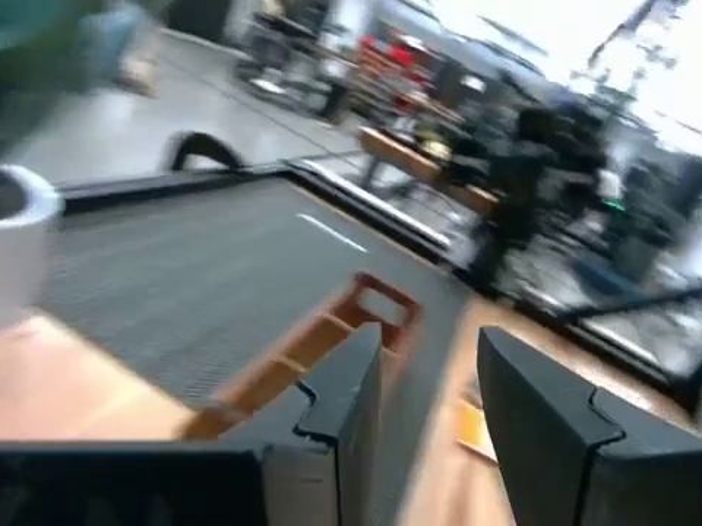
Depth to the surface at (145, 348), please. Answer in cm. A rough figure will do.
Roughly 32 cm.
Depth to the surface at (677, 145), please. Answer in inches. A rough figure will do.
The depth is 116 in.
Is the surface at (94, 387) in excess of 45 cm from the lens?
nope
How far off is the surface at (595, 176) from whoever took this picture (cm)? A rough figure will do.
The depth is 52 cm.
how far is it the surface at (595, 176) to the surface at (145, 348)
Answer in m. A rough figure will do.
About 0.49 m apart.
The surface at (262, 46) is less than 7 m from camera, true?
yep
